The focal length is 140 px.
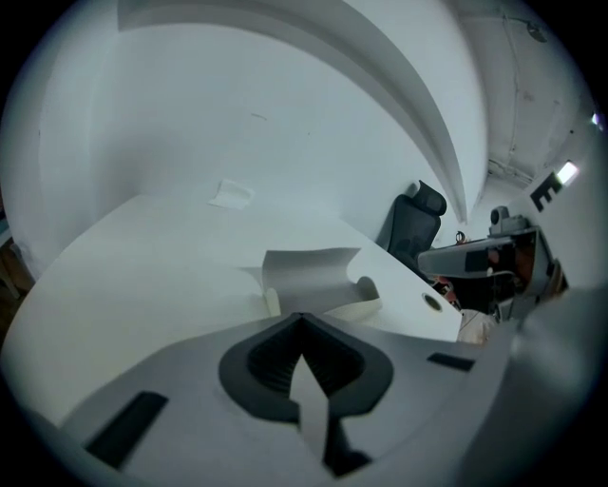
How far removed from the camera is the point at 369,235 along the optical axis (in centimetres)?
84.8

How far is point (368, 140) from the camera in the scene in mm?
502

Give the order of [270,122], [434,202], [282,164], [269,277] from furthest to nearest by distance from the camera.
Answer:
[434,202] > [282,164] > [270,122] > [269,277]

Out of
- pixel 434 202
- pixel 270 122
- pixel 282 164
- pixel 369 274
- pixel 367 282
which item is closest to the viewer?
pixel 367 282

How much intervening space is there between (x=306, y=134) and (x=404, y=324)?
1.857ft

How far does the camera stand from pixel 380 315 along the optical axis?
0.192 metres

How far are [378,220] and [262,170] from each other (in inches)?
27.97

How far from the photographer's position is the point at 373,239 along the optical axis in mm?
895

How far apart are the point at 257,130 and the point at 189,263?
40.8 centimetres

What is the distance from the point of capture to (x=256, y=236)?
29.3 cm

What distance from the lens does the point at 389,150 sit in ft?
1.873

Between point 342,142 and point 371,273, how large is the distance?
0.485 metres

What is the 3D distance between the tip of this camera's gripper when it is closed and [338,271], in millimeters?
132

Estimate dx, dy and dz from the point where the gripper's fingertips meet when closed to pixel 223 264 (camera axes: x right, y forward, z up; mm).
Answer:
(-125, 84, 21)

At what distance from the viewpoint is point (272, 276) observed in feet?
0.604

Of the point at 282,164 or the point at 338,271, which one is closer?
the point at 338,271

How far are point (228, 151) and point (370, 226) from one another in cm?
79.6

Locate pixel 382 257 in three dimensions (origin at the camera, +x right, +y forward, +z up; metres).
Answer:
(0.235, 0.394, -0.042)

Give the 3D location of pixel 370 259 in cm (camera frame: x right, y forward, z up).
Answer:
(18.1, 36.2, -4.3)

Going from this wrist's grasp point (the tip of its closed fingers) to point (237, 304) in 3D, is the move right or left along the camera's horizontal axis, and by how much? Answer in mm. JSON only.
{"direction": "left", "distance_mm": 83}

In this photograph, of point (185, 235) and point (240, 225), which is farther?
point (240, 225)

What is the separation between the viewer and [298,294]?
0.599 ft

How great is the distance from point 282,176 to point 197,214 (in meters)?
0.296

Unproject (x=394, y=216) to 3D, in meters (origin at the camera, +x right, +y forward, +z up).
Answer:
(0.558, 0.783, 0.164)

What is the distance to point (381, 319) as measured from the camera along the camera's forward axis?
0.187 metres

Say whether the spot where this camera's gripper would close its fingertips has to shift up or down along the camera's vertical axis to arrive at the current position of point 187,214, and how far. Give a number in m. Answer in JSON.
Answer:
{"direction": "up", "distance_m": 0.121}

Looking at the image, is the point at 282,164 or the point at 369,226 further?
the point at 369,226
